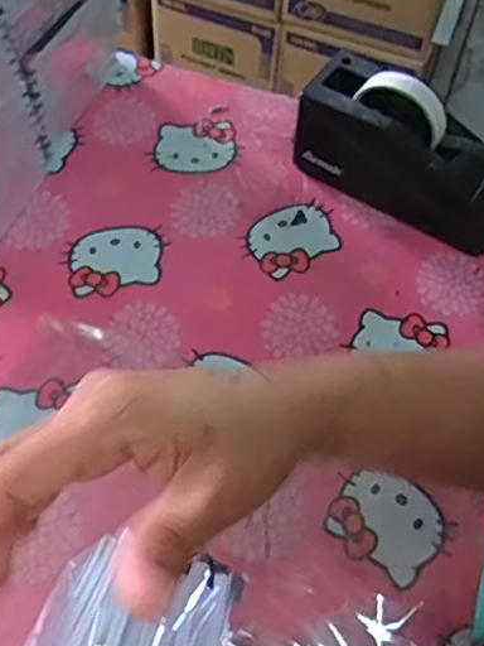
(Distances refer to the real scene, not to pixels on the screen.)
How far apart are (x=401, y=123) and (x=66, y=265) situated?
12.39 inches

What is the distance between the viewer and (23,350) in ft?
1.971

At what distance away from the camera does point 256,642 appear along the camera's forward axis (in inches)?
19.37

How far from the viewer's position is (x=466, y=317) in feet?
2.038

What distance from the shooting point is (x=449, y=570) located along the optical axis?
510 mm

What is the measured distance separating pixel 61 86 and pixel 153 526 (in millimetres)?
578

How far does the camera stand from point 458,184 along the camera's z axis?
24.63 inches

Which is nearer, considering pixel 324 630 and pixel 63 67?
pixel 324 630

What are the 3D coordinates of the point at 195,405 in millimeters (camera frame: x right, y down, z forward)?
(-15, 27, 238)

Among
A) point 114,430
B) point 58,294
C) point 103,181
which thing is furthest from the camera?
point 103,181

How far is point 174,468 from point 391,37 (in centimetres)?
140.5

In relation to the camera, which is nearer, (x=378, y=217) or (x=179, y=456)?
(x=179, y=456)

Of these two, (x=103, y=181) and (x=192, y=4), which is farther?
(x=192, y=4)

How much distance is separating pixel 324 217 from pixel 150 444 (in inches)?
18.76

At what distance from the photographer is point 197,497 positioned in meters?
0.221

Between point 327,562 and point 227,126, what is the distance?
17.14 inches

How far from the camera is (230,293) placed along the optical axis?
0.634 meters

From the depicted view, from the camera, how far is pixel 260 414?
0.245 metres

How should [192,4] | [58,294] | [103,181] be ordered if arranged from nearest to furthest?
[58,294], [103,181], [192,4]

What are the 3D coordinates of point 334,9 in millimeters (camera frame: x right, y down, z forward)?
(184, -623, 1432)

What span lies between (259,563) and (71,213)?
14.06 inches

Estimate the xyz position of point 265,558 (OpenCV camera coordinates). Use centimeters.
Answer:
(1.7, 16.4, 51.8)

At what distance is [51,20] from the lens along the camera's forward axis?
64.1 cm
